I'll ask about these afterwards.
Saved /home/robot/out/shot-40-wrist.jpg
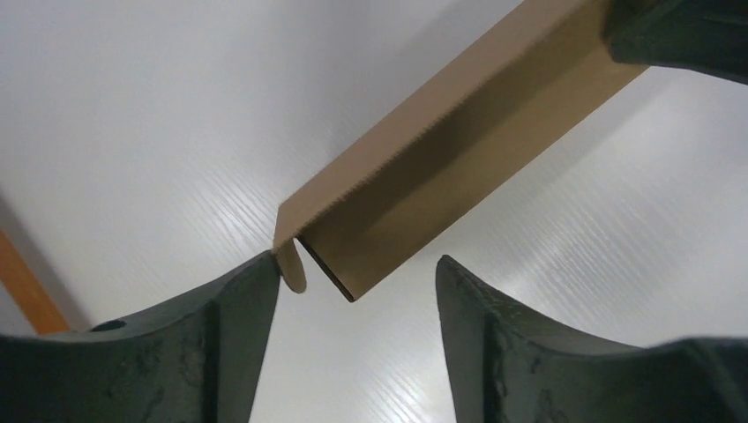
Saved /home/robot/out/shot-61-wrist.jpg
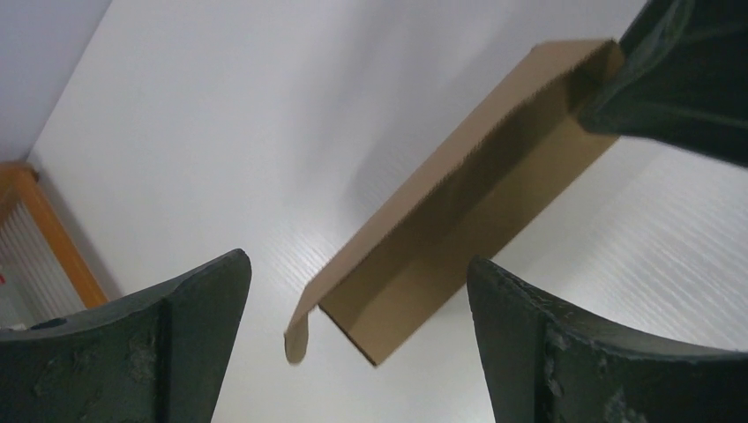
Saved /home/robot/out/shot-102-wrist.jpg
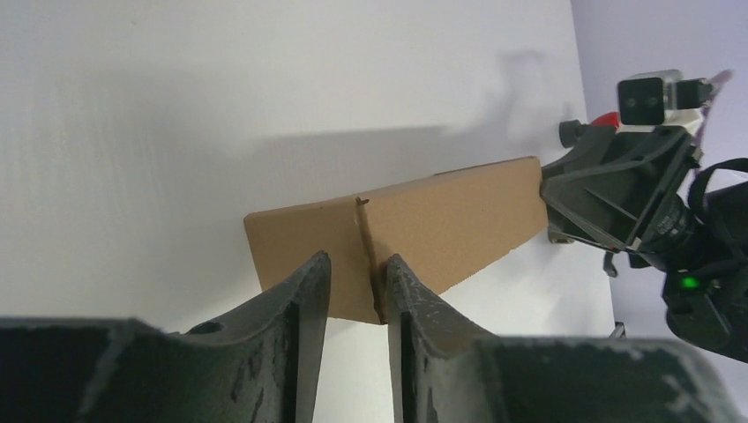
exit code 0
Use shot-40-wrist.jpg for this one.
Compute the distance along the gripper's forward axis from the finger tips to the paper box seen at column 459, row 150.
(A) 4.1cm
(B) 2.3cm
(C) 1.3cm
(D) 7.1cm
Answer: (A) 4.1cm
